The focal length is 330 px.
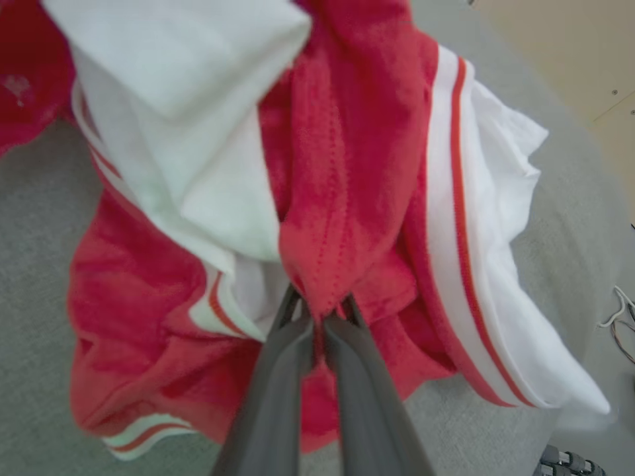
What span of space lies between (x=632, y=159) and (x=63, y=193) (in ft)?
4.397

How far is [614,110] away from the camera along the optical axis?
90.0 cm

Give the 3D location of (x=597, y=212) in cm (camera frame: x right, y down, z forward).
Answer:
(27.9, -2.5, 31.9)

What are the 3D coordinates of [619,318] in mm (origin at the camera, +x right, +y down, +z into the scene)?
(815, 219, 862)

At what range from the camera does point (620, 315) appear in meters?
0.870

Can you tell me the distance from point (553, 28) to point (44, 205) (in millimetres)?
1246

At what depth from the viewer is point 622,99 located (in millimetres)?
875

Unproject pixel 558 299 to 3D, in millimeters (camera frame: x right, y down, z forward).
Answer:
(166, 42, 223)

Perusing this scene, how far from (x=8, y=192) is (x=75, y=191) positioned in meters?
0.024

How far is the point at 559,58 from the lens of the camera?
0.920 m

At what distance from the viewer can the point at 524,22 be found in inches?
36.58

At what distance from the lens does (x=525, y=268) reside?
0.216 m

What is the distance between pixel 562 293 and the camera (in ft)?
0.749

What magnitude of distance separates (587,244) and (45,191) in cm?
37.7

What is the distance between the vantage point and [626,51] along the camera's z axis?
2.662 feet

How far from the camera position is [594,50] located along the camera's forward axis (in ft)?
2.808
